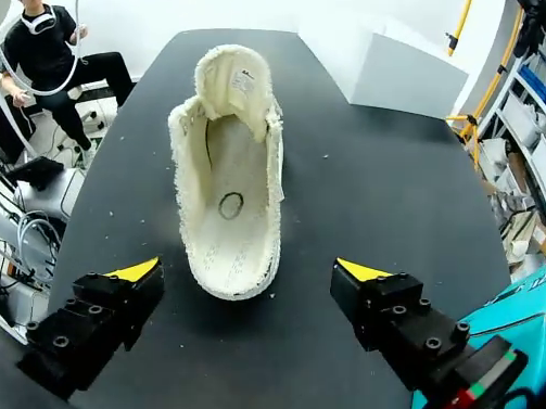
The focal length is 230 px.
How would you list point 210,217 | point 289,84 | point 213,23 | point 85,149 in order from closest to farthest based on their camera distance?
1. point 210,217
2. point 289,84
3. point 85,149
4. point 213,23

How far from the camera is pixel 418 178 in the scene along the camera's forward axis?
0.959 feet

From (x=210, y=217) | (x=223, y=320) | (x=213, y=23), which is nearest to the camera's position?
(x=223, y=320)

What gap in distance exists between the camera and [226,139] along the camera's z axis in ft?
0.841

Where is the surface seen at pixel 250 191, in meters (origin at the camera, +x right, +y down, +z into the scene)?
(-0.023, -0.013, 0.230)

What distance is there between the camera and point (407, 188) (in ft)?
0.916

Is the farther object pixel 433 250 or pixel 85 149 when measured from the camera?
pixel 85 149

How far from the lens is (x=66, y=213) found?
640mm

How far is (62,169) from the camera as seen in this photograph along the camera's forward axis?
0.664 meters

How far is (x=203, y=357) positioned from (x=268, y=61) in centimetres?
49.9

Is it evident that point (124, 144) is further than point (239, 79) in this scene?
Yes

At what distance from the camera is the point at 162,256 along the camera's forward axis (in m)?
0.195

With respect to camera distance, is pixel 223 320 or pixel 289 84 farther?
pixel 289 84

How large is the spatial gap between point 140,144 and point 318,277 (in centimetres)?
26.6

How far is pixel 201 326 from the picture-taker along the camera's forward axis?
0.559ft

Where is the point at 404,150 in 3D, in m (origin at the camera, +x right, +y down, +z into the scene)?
(0.215, -0.082, 0.320)

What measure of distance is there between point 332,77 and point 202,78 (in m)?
0.341

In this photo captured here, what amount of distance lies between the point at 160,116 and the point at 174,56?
0.234 meters

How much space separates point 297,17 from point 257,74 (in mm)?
1464

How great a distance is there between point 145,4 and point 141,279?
1.714m

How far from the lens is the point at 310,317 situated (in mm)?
187

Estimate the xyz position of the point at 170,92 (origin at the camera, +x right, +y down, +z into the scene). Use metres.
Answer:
(-0.168, -0.186, 0.323)

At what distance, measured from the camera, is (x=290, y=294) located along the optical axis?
0.642 feet
